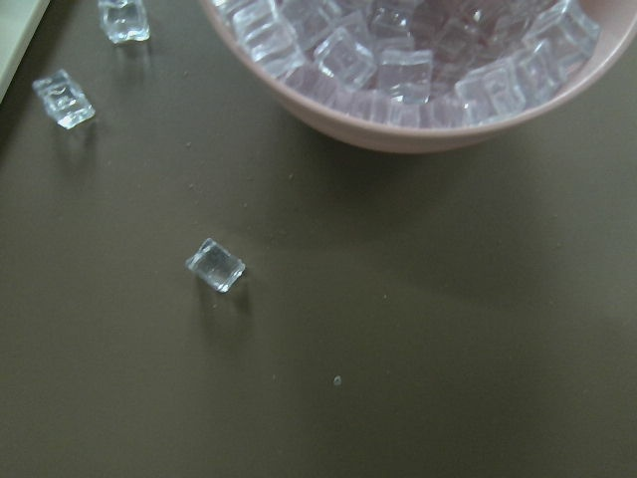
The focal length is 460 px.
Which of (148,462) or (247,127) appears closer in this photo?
(148,462)

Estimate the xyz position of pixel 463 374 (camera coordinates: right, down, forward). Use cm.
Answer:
(7.8, 7.2, 25.1)

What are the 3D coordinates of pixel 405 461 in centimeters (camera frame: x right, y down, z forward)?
(4.5, 11.4, 24.0)

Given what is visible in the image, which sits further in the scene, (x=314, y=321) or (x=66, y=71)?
(x=66, y=71)

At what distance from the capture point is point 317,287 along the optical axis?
0.858 feet

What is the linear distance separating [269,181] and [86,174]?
11.0 centimetres

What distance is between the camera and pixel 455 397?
248 mm

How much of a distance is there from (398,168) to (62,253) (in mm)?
202

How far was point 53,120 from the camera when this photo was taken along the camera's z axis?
0.285m

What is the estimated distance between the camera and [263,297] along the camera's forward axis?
260mm

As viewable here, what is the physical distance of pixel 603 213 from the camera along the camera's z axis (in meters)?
0.275

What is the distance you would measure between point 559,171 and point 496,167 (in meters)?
0.039

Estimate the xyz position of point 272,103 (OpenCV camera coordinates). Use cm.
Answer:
(-2.9, -8.7, 29.1)

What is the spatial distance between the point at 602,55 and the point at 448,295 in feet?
0.448

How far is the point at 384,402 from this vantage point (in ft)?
0.810

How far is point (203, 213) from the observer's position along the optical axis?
0.271 metres

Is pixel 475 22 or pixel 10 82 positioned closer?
pixel 475 22

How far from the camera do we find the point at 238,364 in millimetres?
251

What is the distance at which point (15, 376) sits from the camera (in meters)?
0.249

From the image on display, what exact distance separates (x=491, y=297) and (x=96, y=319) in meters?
0.221

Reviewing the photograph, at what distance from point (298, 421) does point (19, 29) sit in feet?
0.959
